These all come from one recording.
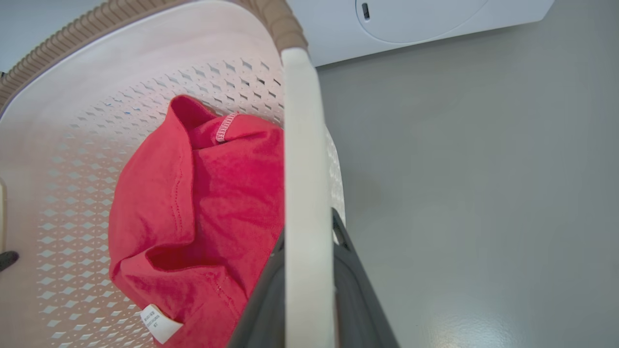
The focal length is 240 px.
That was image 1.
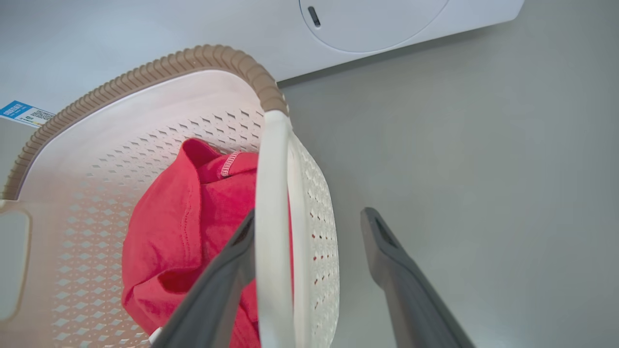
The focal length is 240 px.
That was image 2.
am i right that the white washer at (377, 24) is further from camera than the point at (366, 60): No.
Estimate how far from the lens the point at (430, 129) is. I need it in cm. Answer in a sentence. The camera is 19.9 centimeters from the point at (430, 129).
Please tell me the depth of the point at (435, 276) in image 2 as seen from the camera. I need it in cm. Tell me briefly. Around 17.8 centimeters.
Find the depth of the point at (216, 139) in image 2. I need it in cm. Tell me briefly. Depth: 18.5 centimeters.
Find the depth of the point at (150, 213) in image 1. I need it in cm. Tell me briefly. Estimated at 17.2 centimeters.
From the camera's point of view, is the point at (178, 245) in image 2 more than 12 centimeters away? Yes.
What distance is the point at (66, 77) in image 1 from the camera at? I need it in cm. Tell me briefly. Roughly 13.9 centimeters.
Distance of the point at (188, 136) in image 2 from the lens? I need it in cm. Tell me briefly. About 18.4 centimeters from the camera.
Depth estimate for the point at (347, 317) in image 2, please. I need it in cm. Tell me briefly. Close to 19.4 centimeters.
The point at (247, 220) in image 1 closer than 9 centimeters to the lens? No.
